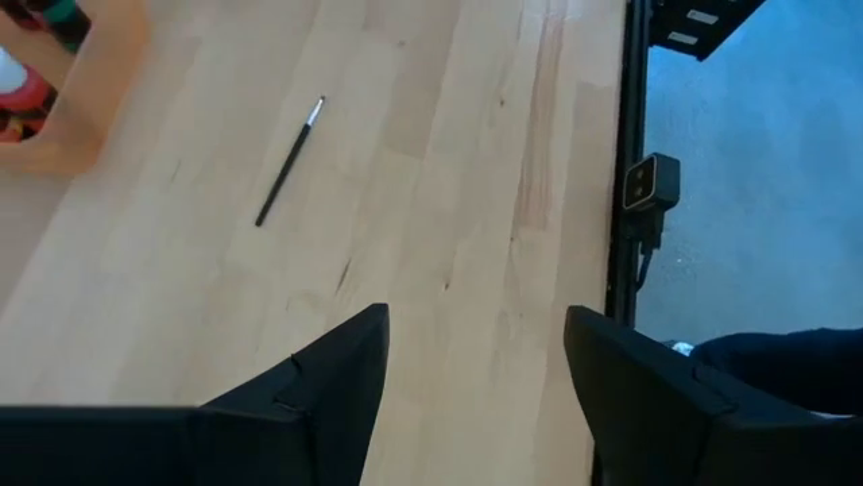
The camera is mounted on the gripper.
What's the straight-line gap from fingertip to the orange tray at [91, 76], in millimetres? Digits only.
393
